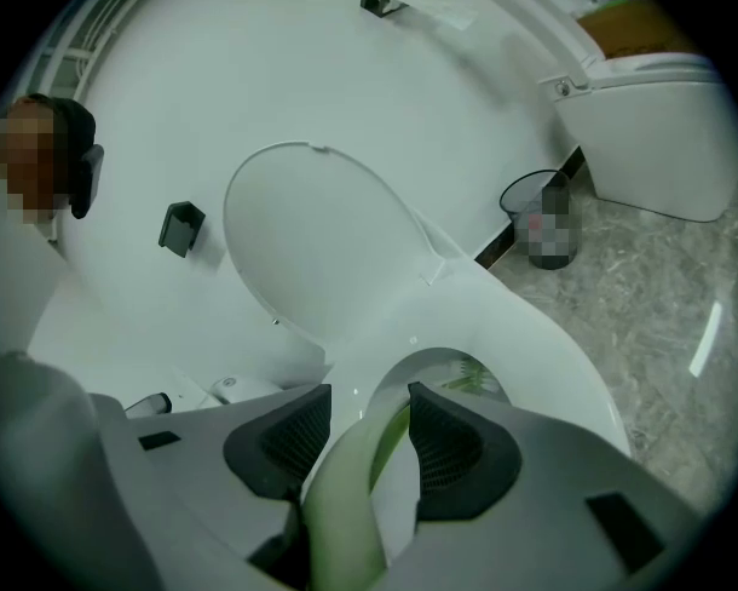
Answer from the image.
Tell me how far into the scene point (x=230, y=382) sits, measured from the camera.
Answer:
About 0.557 m
Point (x=332, y=248) is how far from the camera?
Answer:
About 0.328 m
How far is point (x=263, y=383) beyond point (x=376, y=336) as seen from the camera?
Answer:
About 0.322 m
Is point (x=237, y=265) in front of point (x=407, y=130), as seen from the camera?
Answer:
Yes
At what distance from the camera does point (x=213, y=356) appear?
Answer:
About 0.814 m
distance point (x=230, y=382) and point (x=376, y=336)
Answer:
About 0.647 m
How far is point (x=263, y=383) located from point (x=213, y=356)?
Answer:
About 0.479 m
